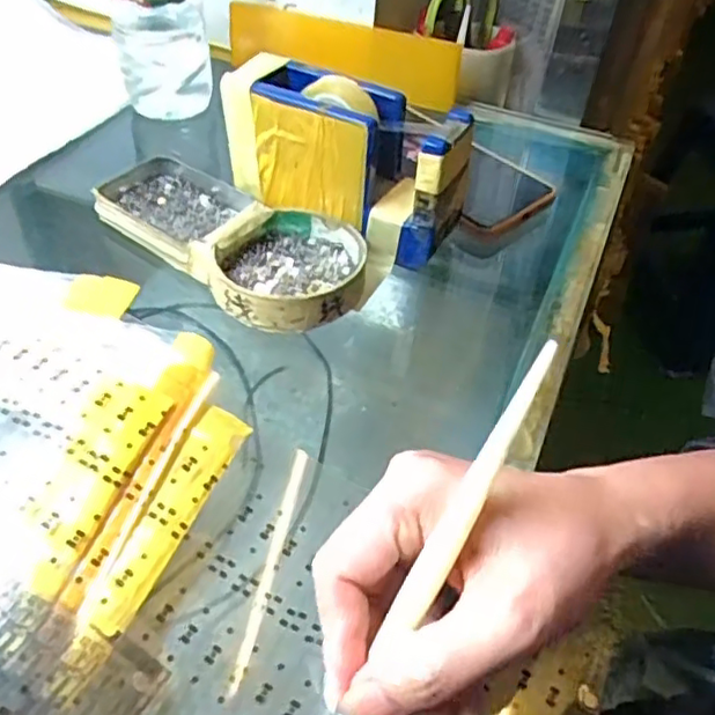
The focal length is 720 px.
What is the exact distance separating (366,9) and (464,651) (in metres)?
0.485

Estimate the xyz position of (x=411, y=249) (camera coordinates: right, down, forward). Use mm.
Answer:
(30, -61, 402)

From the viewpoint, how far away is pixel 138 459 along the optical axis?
27.4cm

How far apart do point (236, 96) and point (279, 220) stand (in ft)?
0.233

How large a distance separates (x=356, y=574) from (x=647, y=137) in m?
1.317

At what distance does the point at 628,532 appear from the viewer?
241 millimetres

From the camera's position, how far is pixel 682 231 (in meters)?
1.492

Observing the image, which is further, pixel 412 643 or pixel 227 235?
pixel 227 235

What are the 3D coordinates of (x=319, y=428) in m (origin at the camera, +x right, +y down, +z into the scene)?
(-0.029, 0.055, 0.550)

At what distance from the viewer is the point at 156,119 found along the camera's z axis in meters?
0.535

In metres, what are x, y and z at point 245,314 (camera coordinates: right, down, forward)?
(-0.057, -0.022, 0.368)

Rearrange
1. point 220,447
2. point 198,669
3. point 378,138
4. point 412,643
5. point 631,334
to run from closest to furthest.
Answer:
point 412,643 < point 198,669 < point 220,447 < point 378,138 < point 631,334

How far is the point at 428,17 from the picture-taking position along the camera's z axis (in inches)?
23.51

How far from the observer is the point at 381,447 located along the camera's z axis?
1.879ft

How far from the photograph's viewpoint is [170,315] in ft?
1.997

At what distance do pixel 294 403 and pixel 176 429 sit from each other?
0.896 feet

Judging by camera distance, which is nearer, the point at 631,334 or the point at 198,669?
the point at 198,669

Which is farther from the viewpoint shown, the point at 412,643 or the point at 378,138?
the point at 378,138

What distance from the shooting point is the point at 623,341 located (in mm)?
1779

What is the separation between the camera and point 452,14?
591 mm

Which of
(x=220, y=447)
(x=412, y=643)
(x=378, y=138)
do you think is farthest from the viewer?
(x=378, y=138)

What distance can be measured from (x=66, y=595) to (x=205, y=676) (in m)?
0.054

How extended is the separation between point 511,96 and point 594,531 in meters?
0.461
